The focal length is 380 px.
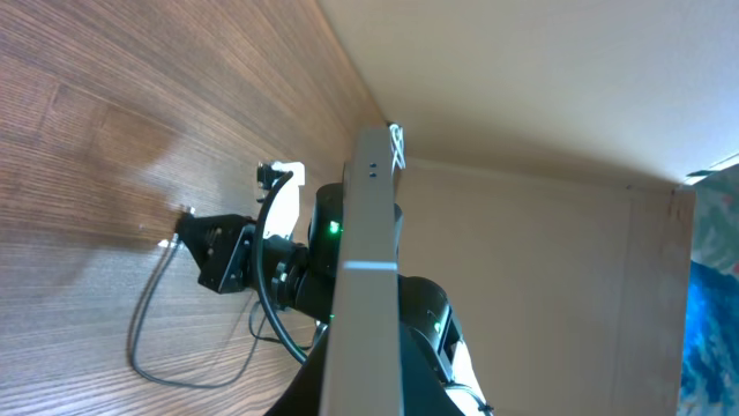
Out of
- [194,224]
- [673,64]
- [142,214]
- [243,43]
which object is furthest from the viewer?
[673,64]

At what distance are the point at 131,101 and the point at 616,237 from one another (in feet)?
3.628

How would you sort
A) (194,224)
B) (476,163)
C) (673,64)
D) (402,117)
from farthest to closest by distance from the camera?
(476,163) > (402,117) > (673,64) > (194,224)

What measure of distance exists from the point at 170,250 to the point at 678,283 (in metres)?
1.147

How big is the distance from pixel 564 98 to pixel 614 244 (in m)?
0.528

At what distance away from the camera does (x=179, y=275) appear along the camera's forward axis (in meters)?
0.405

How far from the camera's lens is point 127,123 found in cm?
31.8

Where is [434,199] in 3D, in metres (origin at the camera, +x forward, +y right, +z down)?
(1.142, 0.196, -0.029)

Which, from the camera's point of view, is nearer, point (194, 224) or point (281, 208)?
point (281, 208)

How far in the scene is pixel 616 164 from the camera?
88.7 centimetres

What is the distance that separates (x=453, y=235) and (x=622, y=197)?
462 mm

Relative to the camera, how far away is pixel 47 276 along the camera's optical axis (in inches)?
11.08

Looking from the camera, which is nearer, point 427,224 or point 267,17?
point 267,17

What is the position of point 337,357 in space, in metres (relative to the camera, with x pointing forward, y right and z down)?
(0.065, -0.006, 0.026)

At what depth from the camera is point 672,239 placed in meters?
0.958

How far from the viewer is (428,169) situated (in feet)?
3.809

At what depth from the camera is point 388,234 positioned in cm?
8.8

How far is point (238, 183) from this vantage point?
468 millimetres

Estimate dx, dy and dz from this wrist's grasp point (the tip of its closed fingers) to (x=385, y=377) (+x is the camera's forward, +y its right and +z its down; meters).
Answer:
(-0.033, 0.003, -0.006)

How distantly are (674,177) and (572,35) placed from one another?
61.7cm

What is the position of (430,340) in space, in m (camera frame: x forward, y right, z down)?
(0.286, 0.046, 0.100)

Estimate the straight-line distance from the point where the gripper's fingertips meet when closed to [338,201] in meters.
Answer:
0.196

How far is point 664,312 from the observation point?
94.0 centimetres

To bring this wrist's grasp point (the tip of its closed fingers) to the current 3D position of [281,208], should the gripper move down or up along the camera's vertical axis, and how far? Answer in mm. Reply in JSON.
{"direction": "up", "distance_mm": 34}

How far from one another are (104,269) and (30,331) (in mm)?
63

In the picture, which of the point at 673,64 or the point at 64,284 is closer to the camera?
the point at 64,284

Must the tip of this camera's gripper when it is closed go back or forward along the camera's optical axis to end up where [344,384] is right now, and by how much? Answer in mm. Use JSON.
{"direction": "back", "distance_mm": 34}
